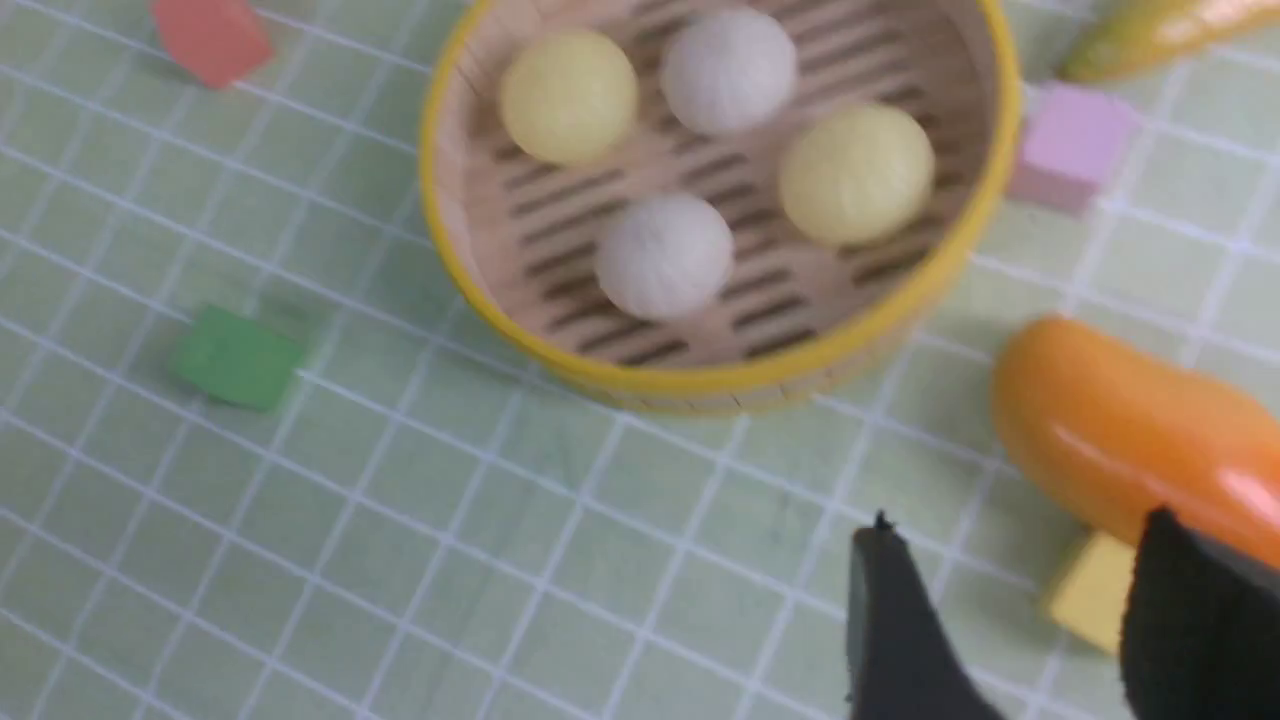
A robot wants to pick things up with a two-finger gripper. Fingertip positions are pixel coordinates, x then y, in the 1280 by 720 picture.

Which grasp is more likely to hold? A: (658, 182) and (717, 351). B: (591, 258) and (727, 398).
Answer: A

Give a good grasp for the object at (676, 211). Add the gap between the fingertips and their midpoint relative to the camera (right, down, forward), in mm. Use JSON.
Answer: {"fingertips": [[594, 322], [753, 219]], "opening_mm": 75, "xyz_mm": [6, -41, 358]}

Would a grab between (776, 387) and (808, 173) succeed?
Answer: No

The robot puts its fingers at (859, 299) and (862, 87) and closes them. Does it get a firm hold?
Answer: Yes

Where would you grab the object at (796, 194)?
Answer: [[836, 295], [882, 88]]

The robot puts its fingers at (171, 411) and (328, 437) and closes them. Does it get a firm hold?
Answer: No

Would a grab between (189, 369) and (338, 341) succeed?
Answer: Yes

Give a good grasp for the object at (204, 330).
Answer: [[240, 443], [304, 298]]

